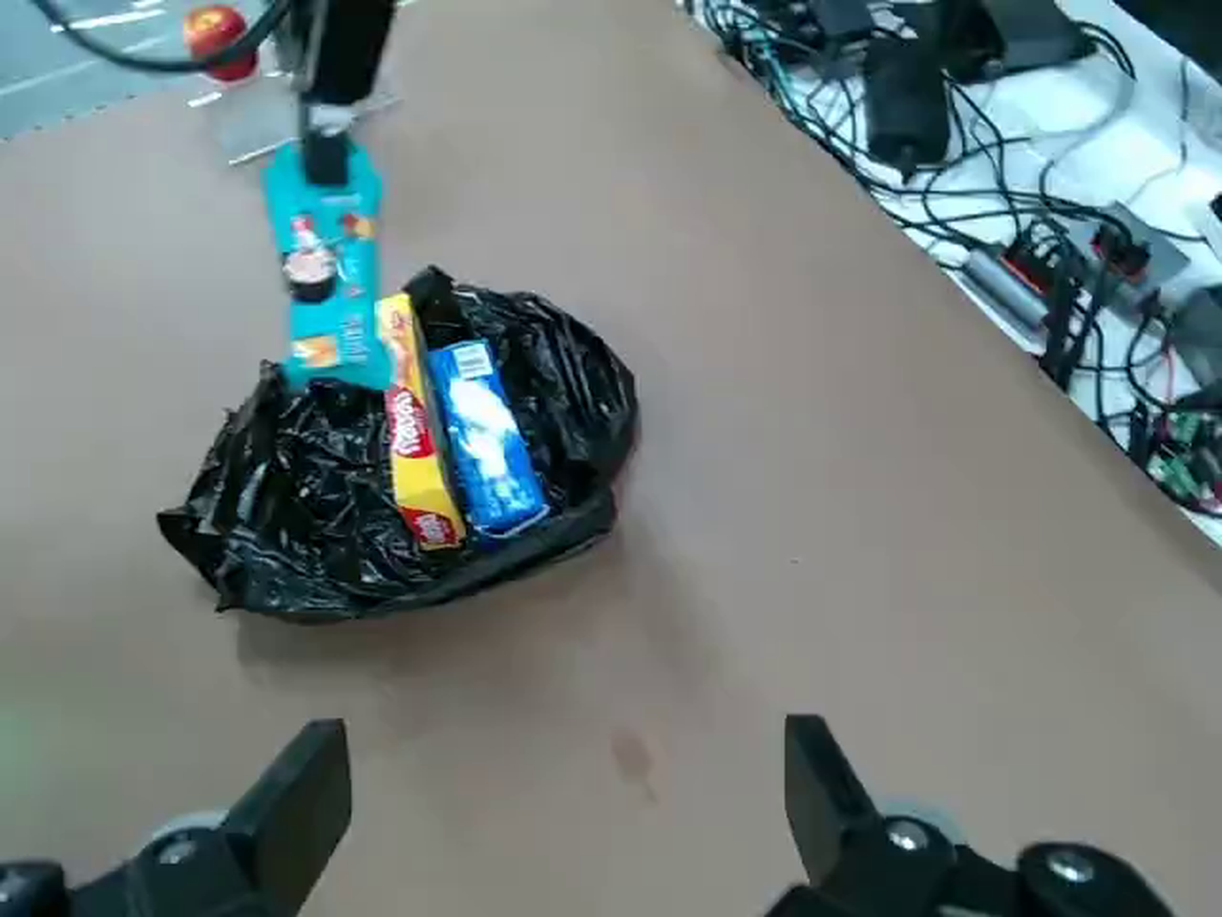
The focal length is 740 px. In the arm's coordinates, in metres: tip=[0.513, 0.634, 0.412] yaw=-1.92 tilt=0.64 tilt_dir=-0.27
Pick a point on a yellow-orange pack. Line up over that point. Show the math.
Yellow-orange pack: pixel (417, 459)
Where the gripper would land: (641, 836)
Gap right in the image ≈ -0.159 m
Gap up in the image ≈ 0.253 m
Image right, in the arm's axes = (cos(yaw), sin(yaw)) = (cos(-1.92), sin(-1.92)) = (-0.342, -0.940)
Image up, in the arm's axes = (-sin(yaw), cos(yaw)) = (0.940, -0.342)
Move = gap right * image right + gap up * image up = -0.159 * (-0.342, -0.940) + 0.253 * (0.940, -0.342) = (0.292, 0.063) m
New position = tip + move = (0.513, 0.634) + (0.292, 0.063) = (0.805, 0.697) m
Distance to move = sqrt(0.292^2 + 0.063^2) = 0.299 m
Lined up to begin with (within 0.02 m)? 0.299 >= 0.02, so no
